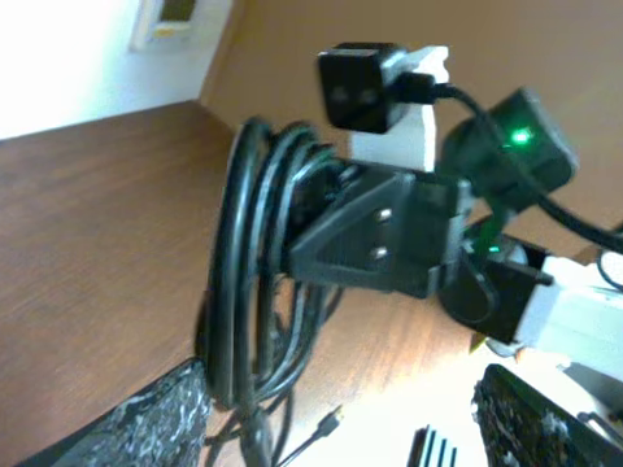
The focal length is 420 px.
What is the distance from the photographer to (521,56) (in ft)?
2.196

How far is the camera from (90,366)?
1.584 ft

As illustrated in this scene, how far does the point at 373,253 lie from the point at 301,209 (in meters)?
0.051

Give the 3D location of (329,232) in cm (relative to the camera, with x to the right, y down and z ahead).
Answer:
(0.9, 0.0, 19.5)

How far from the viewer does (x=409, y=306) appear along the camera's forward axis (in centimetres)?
82.6

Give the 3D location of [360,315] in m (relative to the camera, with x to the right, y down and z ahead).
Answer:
(0.088, 0.145, 0.740)

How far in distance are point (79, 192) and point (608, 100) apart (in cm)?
83.1

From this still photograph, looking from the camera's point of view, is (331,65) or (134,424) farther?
(331,65)

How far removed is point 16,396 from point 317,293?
0.384m

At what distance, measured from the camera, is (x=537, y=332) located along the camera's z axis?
271 millimetres

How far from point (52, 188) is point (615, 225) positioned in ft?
2.968

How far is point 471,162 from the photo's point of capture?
0.882 ft

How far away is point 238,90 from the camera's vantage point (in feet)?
3.122

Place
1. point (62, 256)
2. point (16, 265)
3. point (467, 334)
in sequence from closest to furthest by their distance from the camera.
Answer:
point (16, 265)
point (62, 256)
point (467, 334)

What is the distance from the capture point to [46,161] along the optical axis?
26.02 inches

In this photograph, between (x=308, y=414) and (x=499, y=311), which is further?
(x=308, y=414)

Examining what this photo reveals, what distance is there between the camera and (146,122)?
84.7cm
